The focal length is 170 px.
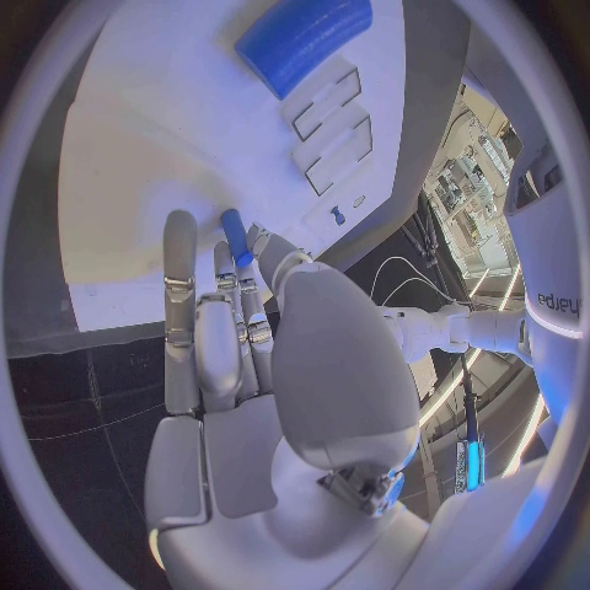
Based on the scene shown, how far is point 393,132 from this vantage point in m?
0.14

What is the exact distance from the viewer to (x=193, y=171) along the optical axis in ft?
0.29

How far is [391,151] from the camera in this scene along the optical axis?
16.6cm

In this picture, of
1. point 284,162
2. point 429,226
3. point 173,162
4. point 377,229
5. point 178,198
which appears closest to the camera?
point 173,162

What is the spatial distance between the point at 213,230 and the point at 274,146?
8.0cm

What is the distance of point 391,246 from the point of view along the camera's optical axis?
0.65m

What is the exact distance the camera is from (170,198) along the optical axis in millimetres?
92

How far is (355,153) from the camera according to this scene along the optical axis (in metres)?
0.12

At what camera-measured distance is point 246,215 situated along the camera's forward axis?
0.15m

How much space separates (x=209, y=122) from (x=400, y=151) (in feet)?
0.82

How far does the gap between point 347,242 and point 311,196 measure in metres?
0.25

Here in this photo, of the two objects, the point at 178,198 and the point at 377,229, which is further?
the point at 377,229

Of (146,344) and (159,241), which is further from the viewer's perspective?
(146,344)

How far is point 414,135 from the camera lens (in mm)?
154

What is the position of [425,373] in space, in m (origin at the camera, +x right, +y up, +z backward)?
(1.036, -0.475, -0.943)

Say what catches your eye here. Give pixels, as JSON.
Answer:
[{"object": "board", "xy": [135, 160]}, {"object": "cylinder", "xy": [304, 36]}]

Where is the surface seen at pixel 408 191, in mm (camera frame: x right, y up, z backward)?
(302, 209, -322)

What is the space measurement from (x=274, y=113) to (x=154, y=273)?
15.8 cm
